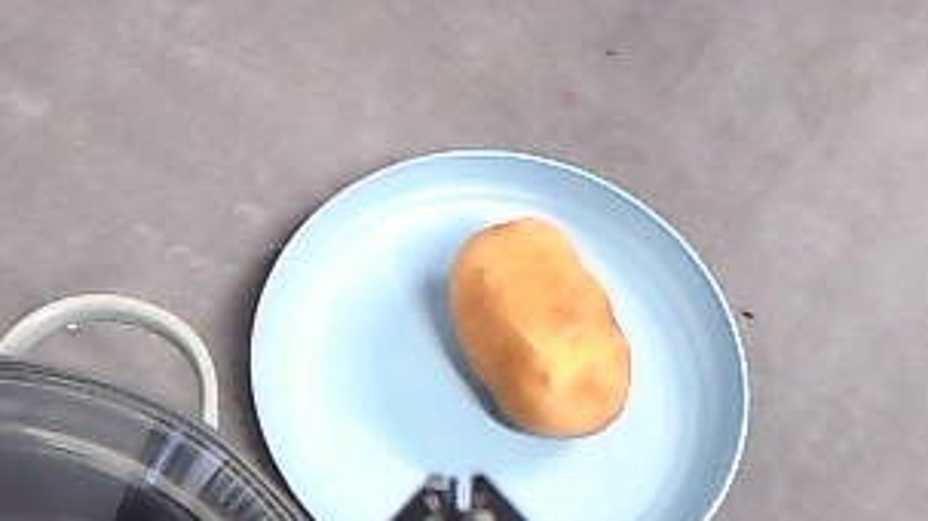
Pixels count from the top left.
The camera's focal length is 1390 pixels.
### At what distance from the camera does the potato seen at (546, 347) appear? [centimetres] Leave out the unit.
51.7

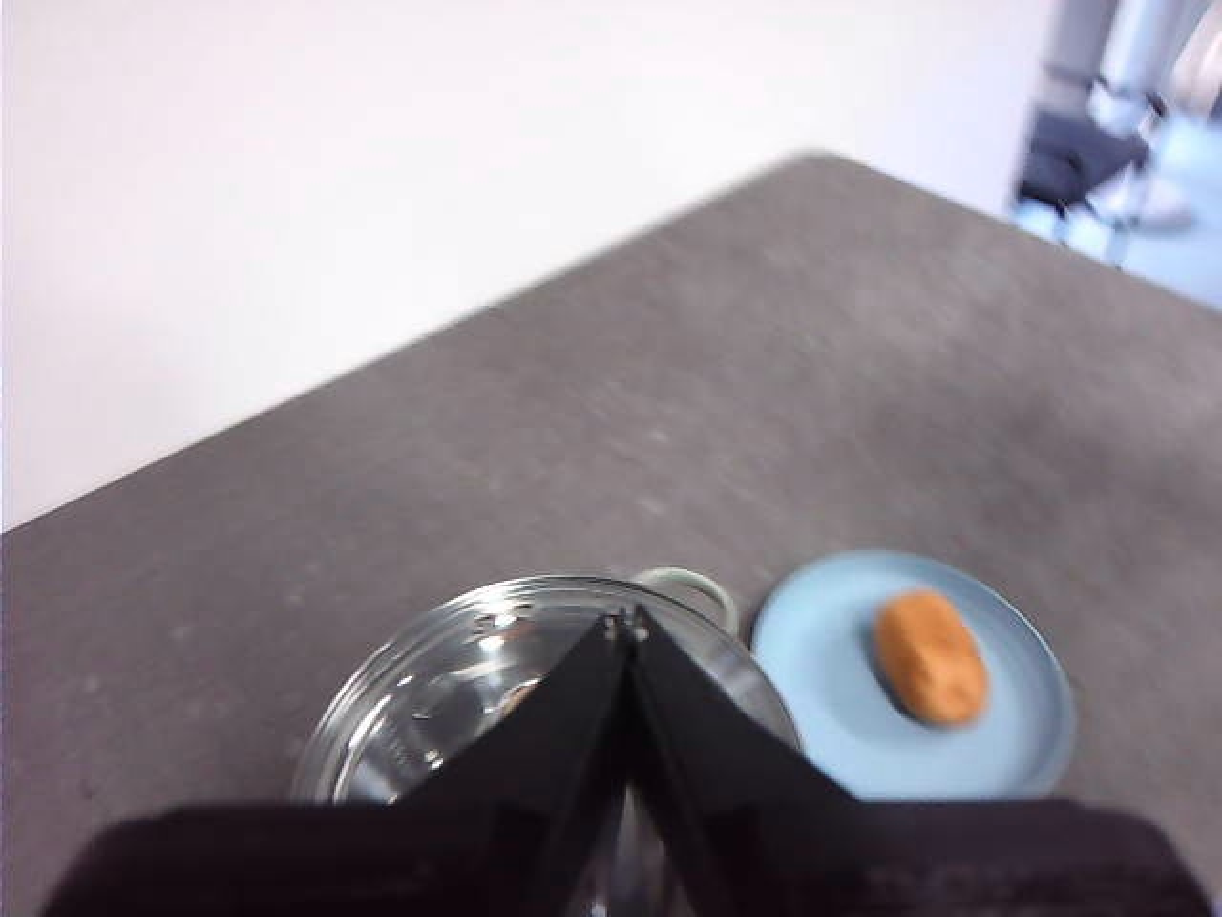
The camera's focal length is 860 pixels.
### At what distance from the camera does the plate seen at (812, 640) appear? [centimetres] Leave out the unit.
61.2

